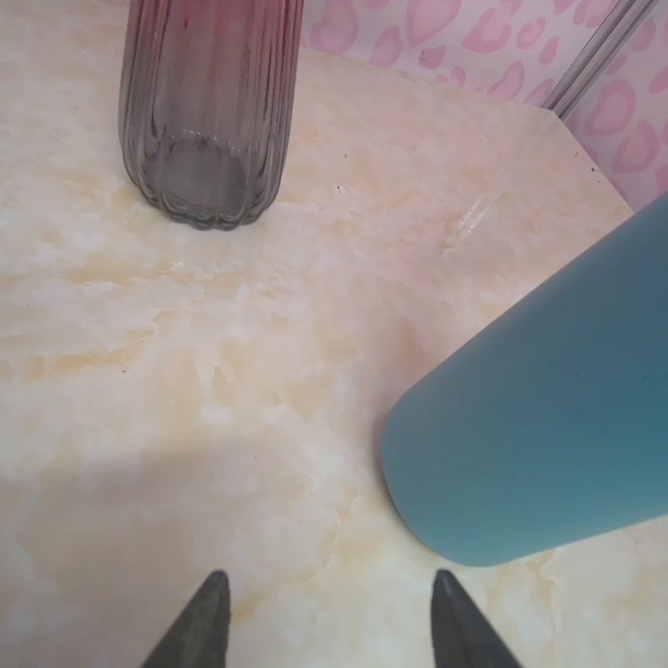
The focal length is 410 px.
Relative to the jaws, the side-to-side position of the vase at [212, 54] is fifty-two millimetres left.
The gripper's remaining advance to be level with the vase at [212, 54] is one hundred seventy-one millimetres.
Judging by the wrist camera, the tool tip reaches alignment with the vase at [212, 54] by moving up.
